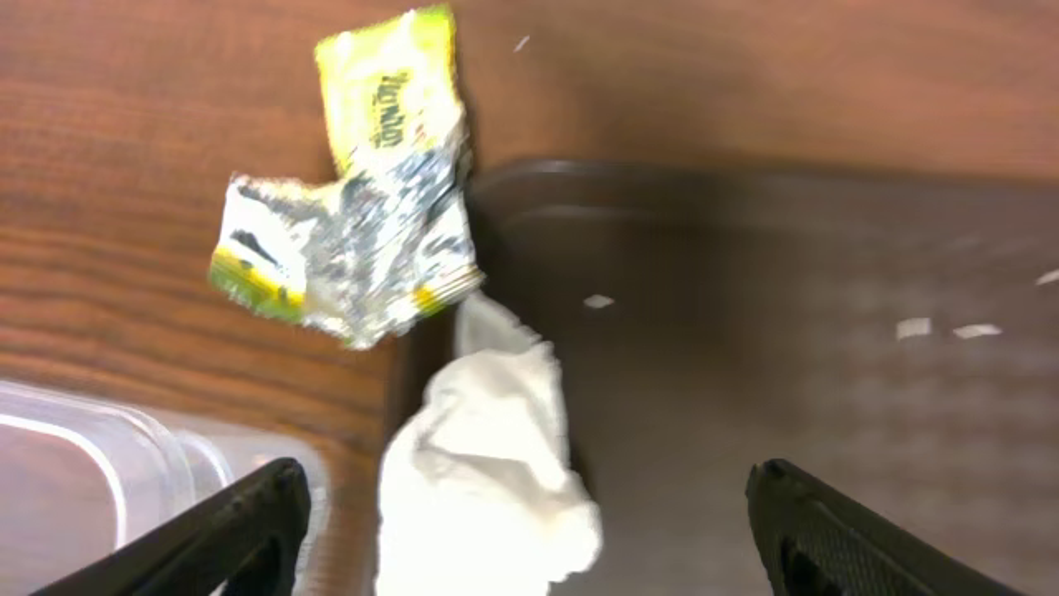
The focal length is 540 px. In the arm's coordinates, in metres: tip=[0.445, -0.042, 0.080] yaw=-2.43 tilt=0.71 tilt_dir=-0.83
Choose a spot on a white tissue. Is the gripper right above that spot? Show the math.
White tissue: at (490, 532)
Where the gripper would land: (535, 469)
Gap right in the picture ≈ -0.013 m
Gap up in the picture ≈ -0.018 m
Picture right, in the arm's axes = (cos(yaw), sin(yaw)) = (cos(-2.43), sin(-2.43)) = (-0.757, -0.653)
Picture up, in the arm's axes = (-sin(yaw), cos(yaw)) = (0.653, -0.757)
Move = gap right × picture right + gap up × picture up = -0.013 × (-0.757, -0.653) + (-0.018) × (0.653, -0.757) = (-0.002, 0.022) m
New position = tip + move = (0.445, -0.042) + (-0.002, 0.022) = (0.443, -0.020) m
Distance to move = √((-0.002)² + 0.022²) = 0.022 m
Lined up (within 0.02 m)? 0.022 ≥ 0.02, so no
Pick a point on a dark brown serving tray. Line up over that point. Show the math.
Dark brown serving tray: at (740, 365)
Where the gripper would land: (535, 469)
Gap right in the picture ≈ 0.068 m
Gap up in the picture ≈ 0.033 m
Picture right, in the arm's axes = (cos(yaw), sin(yaw)) = (cos(-2.43), sin(-2.43)) = (-0.757, -0.653)
Picture up, in the arm's axes = (-sin(yaw), cos(yaw)) = (0.653, -0.757)
Move = gap right × picture right + gap up × picture up = 0.068 × (-0.757, -0.653) + 0.033 × (0.653, -0.757) = (-0.030, -0.069) m
New position = tip + move = (0.445, -0.042) + (-0.030, -0.069) = (0.415, -0.111) m
Distance to move = √((-0.030)² + (-0.069)²) = 0.075 m
Lined up before moving (within 0.02 m)? 0.075 ≥ 0.02, so no
